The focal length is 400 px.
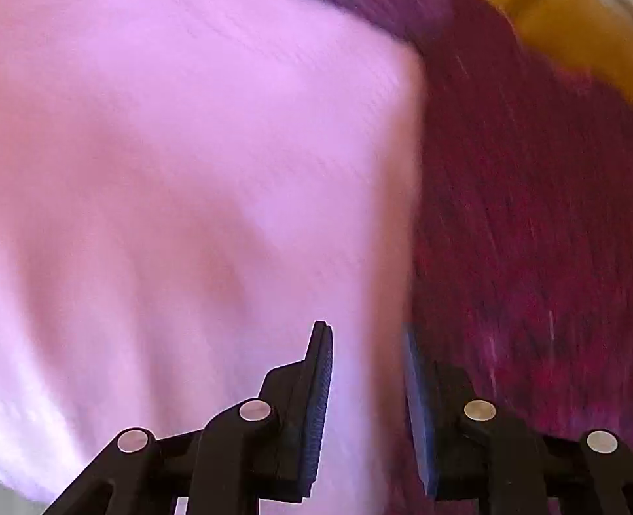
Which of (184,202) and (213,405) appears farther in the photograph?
(184,202)

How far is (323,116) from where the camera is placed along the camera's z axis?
0.217 meters

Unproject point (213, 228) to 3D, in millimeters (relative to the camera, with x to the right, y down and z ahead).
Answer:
(-43, -11, 165)

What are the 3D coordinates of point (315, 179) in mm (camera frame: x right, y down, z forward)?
(-1, -38, 195)

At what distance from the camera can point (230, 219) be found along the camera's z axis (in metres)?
0.169

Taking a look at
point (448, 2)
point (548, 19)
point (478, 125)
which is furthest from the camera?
point (548, 19)

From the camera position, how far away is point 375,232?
0.193 meters

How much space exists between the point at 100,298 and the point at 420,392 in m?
0.118

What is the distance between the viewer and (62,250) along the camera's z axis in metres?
0.139

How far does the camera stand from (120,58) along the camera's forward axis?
0.184 metres

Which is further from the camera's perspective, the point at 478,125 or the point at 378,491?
the point at 478,125

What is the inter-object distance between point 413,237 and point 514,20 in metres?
0.500

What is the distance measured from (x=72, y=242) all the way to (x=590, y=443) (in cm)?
17.6

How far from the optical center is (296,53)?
0.765ft

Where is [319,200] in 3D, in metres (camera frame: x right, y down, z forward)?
(0.001, -0.027, 0.190)

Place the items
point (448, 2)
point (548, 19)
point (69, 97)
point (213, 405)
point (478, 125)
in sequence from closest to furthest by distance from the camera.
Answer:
point (213, 405)
point (69, 97)
point (478, 125)
point (448, 2)
point (548, 19)

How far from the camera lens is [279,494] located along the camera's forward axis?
0.069 metres

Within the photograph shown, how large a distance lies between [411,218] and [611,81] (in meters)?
0.597

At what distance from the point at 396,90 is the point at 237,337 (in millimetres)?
195

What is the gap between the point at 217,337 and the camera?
0.146m

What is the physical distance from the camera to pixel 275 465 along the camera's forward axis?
70mm

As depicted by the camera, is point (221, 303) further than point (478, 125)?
No

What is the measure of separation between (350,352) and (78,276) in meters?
0.113
